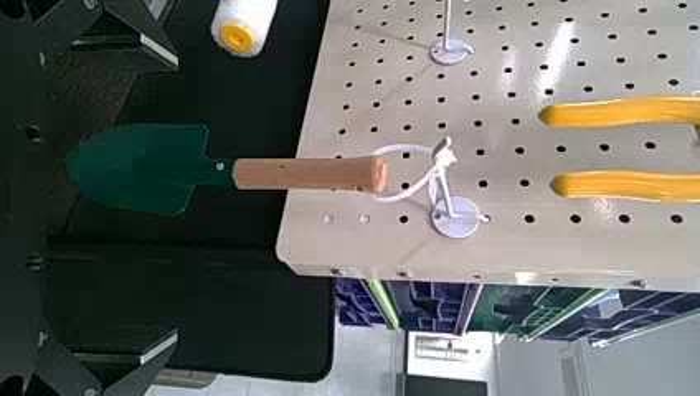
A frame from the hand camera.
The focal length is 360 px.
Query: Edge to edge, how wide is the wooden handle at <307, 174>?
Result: ~1.6 cm
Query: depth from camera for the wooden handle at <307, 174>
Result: ~19.4 cm
